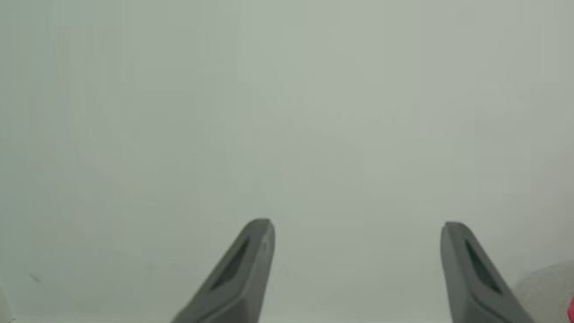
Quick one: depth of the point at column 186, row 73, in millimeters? 708 millimeters
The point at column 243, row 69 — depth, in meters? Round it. 0.68 meters
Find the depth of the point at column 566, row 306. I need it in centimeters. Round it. 34 centimeters
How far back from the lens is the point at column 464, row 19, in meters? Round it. 0.57 meters
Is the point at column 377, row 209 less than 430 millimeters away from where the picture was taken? Nope
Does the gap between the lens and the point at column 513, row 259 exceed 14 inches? Yep
